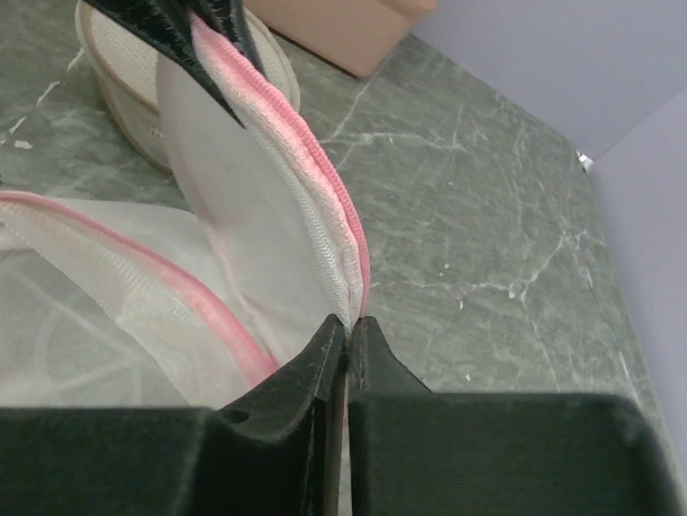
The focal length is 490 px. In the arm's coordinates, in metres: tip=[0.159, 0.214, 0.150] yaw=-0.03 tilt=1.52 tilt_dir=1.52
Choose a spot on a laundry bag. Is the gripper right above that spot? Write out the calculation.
Laundry bag: pixel (95, 304)
Where the gripper would land: (220, 455)
Offset right in the image ~ -0.081 m
Offset up in the image ~ 0.062 m
Image right, in the arm's axes = (cos(yaw), sin(yaw)) = (cos(-0.03), sin(-0.03)) = (1.000, -0.030)
Image up, in the arm's axes = (-sin(yaw), cos(yaw)) = (0.030, 1.000)
Move = offset right * image right + offset up * image up = -0.081 * (1.000, -0.030) + 0.062 * (0.030, 1.000) = (-0.079, 0.064) m
Target = tip + move = (0.159, 0.214) + (-0.079, 0.064) = (0.080, 0.278) m
Distance to move = sqrt((-0.079)**2 + 0.064**2) = 0.102 m
Lined up (within 0.02 m)? 0.102 >= 0.02, so no
